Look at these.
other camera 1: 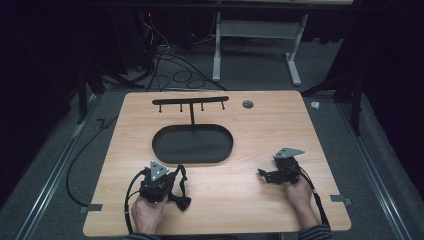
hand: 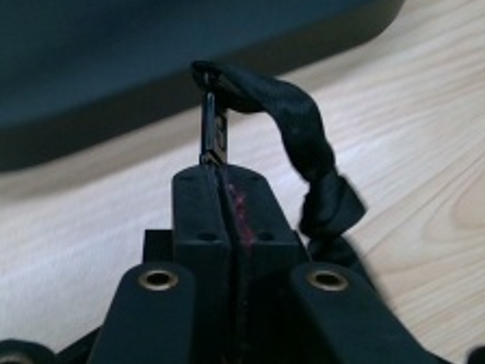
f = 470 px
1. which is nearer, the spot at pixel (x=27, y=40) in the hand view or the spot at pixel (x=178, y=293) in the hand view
spot at pixel (x=178, y=293) in the hand view
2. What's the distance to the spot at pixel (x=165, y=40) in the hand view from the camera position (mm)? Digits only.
218
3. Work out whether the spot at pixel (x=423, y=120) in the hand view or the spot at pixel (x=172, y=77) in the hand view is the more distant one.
spot at pixel (x=423, y=120) in the hand view
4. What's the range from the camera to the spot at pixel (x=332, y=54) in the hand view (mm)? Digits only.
229
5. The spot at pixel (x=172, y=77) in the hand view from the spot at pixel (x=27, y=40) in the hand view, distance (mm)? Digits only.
85
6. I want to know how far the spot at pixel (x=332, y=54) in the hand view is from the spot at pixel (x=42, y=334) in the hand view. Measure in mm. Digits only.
174
